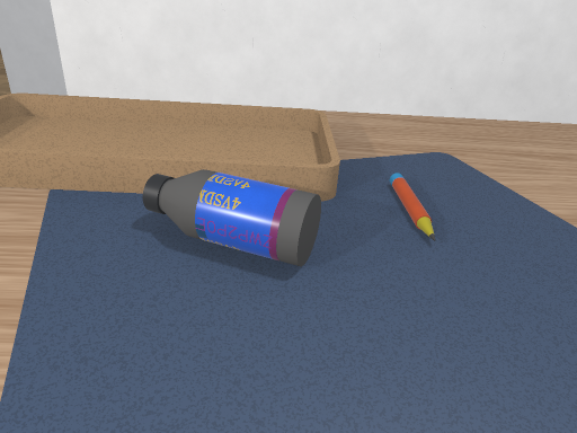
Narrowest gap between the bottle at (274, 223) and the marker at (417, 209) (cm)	9.1 cm
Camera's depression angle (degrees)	29 degrees
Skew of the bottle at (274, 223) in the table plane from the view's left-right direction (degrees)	21 degrees
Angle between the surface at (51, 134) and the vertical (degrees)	90 degrees
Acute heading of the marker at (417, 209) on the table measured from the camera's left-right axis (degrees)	87 degrees
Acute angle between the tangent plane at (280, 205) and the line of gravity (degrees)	58 degrees
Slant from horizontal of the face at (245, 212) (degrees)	55 degrees
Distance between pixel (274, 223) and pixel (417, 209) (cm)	15.0 cm
